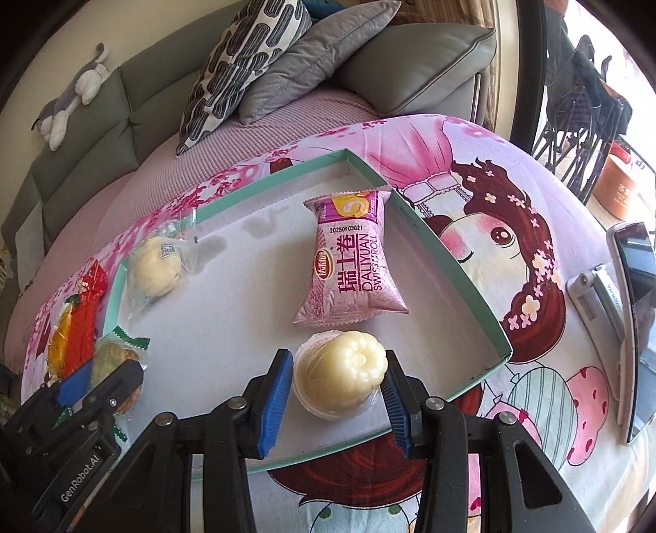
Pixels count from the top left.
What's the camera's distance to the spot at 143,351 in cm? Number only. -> 14.0
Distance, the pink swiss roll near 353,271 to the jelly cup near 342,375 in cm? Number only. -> 6.1
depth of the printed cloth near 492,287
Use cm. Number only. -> 14.8
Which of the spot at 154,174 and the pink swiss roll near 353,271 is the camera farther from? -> spot at 154,174
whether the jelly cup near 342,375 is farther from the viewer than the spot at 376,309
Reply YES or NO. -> NO
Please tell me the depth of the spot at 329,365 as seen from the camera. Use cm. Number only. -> 9.6
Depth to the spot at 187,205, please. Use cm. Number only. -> 28.8
